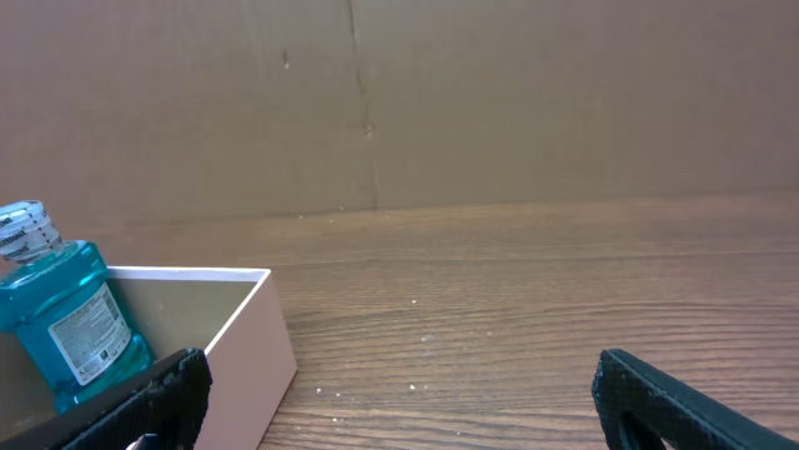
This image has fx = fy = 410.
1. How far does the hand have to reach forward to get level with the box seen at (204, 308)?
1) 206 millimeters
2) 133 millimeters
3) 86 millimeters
1
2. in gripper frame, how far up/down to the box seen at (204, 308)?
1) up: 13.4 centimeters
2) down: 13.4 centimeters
2
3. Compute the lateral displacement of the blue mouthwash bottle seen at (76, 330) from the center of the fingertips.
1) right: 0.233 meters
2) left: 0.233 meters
2
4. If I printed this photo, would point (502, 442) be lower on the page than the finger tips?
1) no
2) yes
2
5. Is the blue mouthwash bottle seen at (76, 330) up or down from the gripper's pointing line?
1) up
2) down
2
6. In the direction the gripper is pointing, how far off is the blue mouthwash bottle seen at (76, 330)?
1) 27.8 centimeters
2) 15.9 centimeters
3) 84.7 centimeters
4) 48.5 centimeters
2
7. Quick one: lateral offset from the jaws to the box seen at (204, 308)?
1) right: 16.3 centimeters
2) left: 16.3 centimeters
2
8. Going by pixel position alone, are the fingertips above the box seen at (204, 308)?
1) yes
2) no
2
